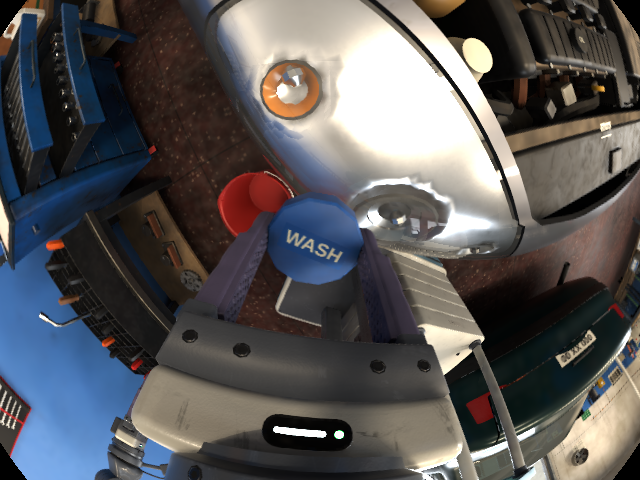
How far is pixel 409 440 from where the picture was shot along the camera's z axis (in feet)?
0.114

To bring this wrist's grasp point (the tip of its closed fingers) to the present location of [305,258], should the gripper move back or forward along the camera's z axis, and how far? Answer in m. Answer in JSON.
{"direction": "back", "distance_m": 0.019}

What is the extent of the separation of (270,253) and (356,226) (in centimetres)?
5.8

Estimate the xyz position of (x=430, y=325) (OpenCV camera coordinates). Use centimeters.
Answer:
(31.2, 24.1, 56.1)

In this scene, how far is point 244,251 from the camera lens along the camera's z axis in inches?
4.32

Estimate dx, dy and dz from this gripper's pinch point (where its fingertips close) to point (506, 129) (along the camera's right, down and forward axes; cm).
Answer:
(33.0, -18.6, 10.4)

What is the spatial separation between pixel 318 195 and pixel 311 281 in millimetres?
60

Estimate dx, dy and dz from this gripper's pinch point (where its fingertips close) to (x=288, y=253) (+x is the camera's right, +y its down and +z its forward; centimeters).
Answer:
(-1.7, 1.6, -2.1)

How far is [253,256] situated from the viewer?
0.112 meters

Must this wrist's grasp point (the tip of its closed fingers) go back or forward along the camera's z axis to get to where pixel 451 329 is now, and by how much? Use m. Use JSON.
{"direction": "forward", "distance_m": 0.411}

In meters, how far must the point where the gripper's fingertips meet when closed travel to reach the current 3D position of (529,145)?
0.373

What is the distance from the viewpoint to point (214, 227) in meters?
1.112

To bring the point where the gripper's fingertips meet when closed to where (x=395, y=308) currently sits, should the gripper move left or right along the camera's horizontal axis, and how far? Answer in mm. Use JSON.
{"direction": "right", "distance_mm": 36}

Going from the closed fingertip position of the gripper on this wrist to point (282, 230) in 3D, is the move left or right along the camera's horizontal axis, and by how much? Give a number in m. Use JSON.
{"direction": "left", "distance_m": 0.020}

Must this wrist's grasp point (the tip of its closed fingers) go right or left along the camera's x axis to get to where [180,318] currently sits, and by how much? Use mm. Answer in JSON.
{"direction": "left", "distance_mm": 37}

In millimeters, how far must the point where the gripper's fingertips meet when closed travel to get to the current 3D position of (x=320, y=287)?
858

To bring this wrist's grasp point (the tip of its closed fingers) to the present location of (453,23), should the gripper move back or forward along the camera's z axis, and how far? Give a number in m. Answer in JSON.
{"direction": "forward", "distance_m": 0.077}

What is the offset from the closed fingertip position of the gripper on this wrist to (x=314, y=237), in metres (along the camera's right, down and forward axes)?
(0.000, 0.006, -0.027)

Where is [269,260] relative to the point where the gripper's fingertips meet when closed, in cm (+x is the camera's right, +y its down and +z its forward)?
(-26.7, 11.7, 103.1)

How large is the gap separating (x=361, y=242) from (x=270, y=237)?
5.8cm
